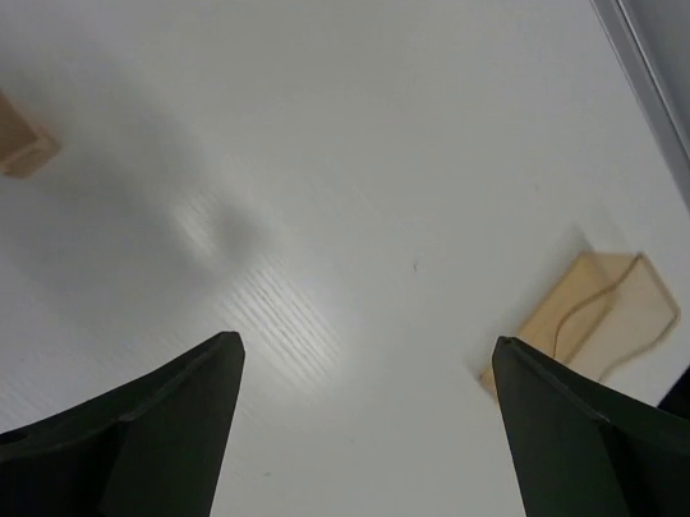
[request] So how far away from us is point column 251, row 358 in this picture, in inches? Return JSON.
[reply] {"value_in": 13.8}
[request] distance from camera to point column 208, row 284, in inches? Return JSON.
[reply] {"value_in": 13.3}
[request] Depth to point column 524, row 189, please. Report lengths in inches. Return JSON.
[reply] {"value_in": 16.3}
